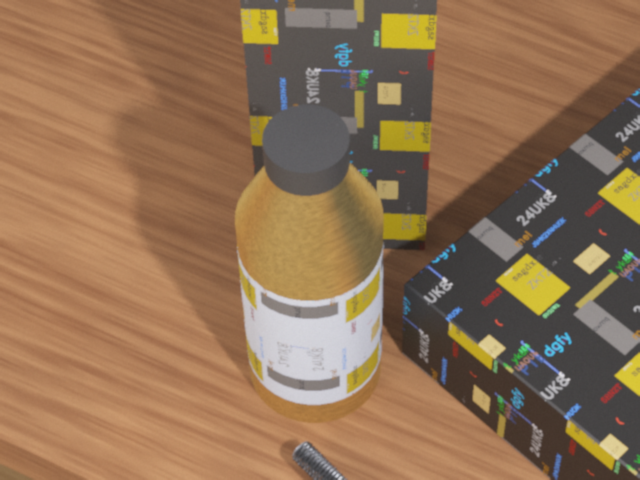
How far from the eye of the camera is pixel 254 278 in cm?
64.0

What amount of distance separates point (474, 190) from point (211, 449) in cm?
16.9

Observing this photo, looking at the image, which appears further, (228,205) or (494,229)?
(228,205)

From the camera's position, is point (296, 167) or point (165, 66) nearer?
point (296, 167)

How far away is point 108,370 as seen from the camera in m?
0.725

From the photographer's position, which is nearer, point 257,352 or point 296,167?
point 296,167

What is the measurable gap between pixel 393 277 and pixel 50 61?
0.657 ft

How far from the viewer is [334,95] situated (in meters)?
0.675

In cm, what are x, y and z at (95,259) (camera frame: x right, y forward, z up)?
(-9.7, 75.7, -0.8)

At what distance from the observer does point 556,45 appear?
82.3 cm

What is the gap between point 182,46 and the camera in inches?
32.56

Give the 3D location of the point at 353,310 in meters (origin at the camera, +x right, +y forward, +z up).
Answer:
(0.012, 0.650, -0.026)

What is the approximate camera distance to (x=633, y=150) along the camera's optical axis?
2.359 feet

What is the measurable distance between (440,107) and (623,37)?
96 millimetres

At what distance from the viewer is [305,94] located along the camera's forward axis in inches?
26.60

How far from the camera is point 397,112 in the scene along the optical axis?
0.681m

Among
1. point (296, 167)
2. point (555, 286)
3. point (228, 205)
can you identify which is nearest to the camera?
point (296, 167)

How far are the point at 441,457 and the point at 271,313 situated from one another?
101 mm

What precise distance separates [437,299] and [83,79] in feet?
0.751

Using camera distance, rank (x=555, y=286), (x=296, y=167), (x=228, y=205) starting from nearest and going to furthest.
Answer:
(x=296, y=167)
(x=555, y=286)
(x=228, y=205)

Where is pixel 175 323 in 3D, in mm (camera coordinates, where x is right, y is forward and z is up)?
(-61, 738, -35)

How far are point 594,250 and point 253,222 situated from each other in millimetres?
147

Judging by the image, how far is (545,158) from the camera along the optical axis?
0.784 meters
